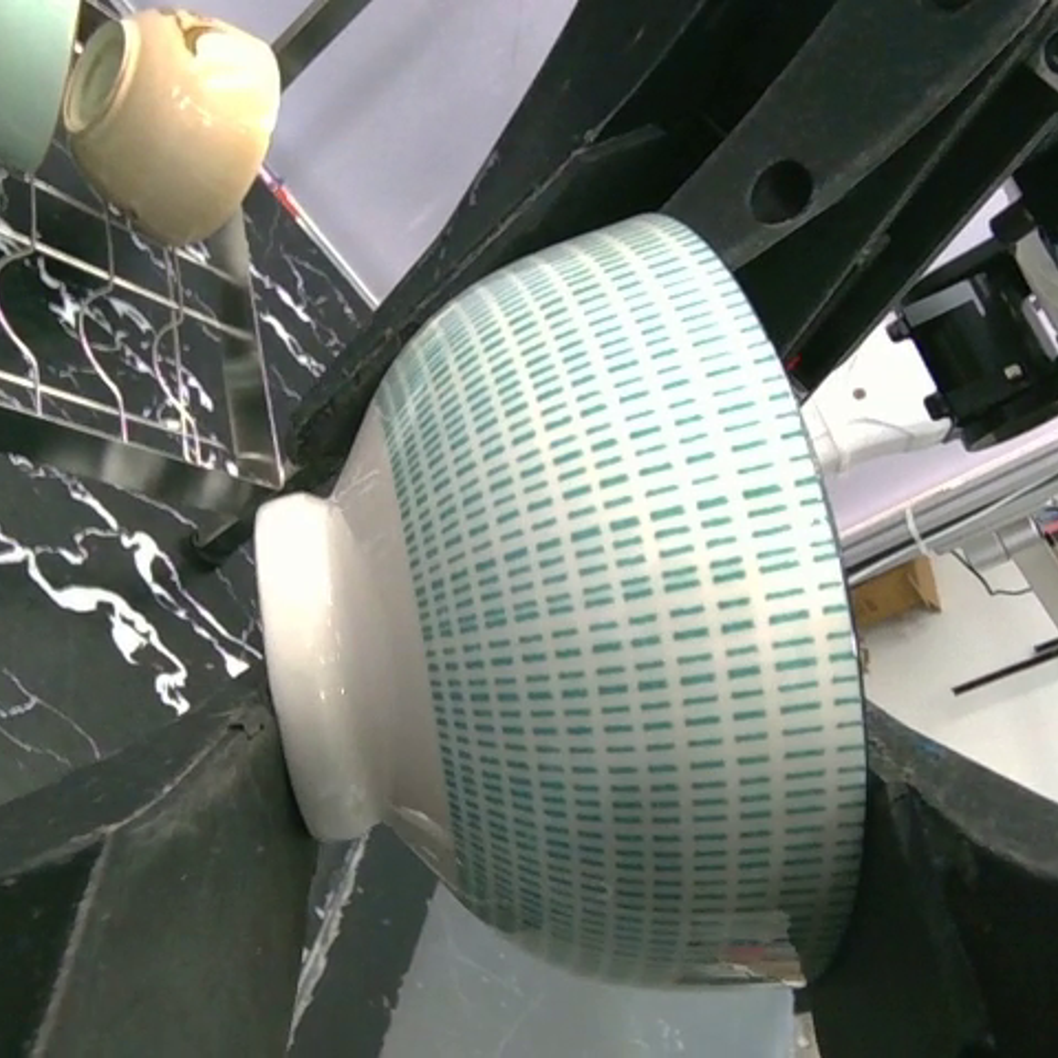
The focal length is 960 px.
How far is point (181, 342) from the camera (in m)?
0.551
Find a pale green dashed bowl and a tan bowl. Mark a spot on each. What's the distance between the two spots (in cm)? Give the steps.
Pale green dashed bowl: pixel (563, 655), depth ~ 9.5 cm
Tan bowl: pixel (175, 82), depth ~ 43.8 cm
Offset across the image ~ 28.8 cm
Depth offset = 43.8 - 9.5 = 34.3 cm
Straight-line distance = sqrt(offset across the image**2 + depth offset**2) = sqrt(28.8**2 + 34.3**2) = 44.8 cm
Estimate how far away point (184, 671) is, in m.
0.453
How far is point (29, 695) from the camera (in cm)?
38.6
